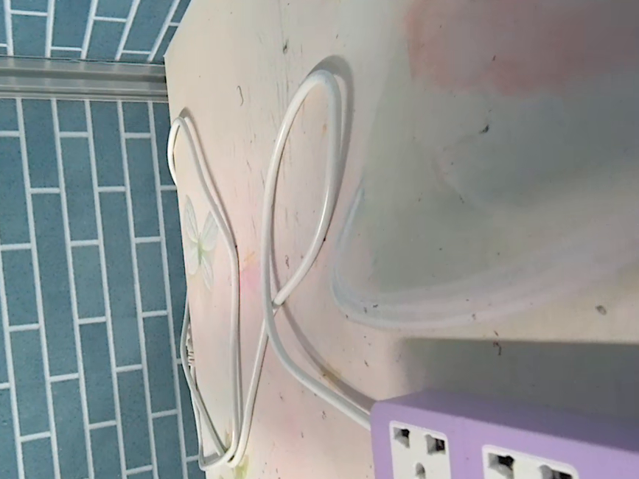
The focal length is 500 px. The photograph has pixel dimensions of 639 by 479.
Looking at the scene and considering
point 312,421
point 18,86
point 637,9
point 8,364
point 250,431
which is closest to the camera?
point 637,9

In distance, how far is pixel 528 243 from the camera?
0.219m

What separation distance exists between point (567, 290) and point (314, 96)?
19.0 centimetres

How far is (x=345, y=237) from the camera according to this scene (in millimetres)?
314

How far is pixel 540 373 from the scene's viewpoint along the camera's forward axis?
0.213 meters

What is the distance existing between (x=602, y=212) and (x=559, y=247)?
0.056 feet

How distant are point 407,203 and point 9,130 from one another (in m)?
0.511

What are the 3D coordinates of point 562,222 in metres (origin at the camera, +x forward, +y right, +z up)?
(0.209, 0.082, 0.003)

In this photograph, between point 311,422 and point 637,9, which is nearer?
point 637,9

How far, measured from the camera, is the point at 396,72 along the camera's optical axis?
27.8 cm

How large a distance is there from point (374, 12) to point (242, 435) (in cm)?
32.8

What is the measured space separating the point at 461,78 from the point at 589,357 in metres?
0.117

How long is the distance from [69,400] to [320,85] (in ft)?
1.487

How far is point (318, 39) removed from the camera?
1.093 ft

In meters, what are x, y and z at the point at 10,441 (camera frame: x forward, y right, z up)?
(0.496, -0.360, -0.220)

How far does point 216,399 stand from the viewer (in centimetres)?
50.3

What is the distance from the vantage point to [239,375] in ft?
1.469

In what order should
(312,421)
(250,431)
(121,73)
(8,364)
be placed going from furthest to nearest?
1. (121,73)
2. (8,364)
3. (250,431)
4. (312,421)

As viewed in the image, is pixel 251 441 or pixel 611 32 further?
pixel 251 441

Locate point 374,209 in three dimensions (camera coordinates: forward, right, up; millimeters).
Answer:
(292, 26, 13)

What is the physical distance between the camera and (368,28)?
0.296 m

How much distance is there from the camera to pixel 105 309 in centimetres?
58.1

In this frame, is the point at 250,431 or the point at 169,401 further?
the point at 169,401
